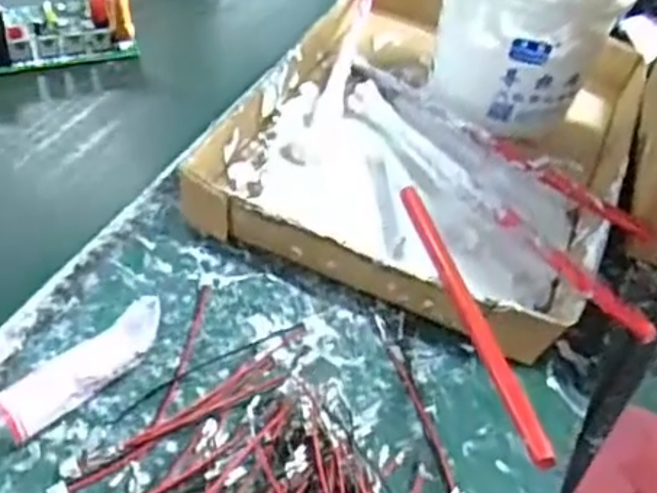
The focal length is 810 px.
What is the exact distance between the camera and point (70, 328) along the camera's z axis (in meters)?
0.43

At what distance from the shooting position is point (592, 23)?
547 mm

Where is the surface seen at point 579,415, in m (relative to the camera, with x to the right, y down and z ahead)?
(0.130, 0.087, 0.431)

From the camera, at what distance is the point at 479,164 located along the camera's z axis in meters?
0.57

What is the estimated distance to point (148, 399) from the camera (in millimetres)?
405

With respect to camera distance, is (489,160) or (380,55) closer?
(489,160)

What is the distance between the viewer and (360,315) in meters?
0.46

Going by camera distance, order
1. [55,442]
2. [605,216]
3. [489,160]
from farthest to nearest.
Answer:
[489,160]
[605,216]
[55,442]

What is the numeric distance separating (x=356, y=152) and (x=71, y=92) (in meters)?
0.23

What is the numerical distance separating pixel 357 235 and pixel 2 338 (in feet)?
0.71

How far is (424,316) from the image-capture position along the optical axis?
458mm

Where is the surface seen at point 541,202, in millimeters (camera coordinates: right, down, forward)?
(140, -29, 546)

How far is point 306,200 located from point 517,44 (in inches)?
6.85

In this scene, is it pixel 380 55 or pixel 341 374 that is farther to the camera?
pixel 380 55

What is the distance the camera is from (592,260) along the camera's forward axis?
47.9cm

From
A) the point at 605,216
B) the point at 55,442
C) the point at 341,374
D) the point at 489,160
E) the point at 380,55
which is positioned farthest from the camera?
the point at 380,55

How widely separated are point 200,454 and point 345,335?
0.11 m

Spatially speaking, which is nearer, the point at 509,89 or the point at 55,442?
the point at 55,442

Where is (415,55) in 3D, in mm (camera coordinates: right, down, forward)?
(70, -155, 664)

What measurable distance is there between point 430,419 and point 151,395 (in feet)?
0.46

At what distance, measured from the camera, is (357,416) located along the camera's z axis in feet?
1.35

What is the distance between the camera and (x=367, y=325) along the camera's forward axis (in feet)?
1.50

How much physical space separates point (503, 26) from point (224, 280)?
24.9cm
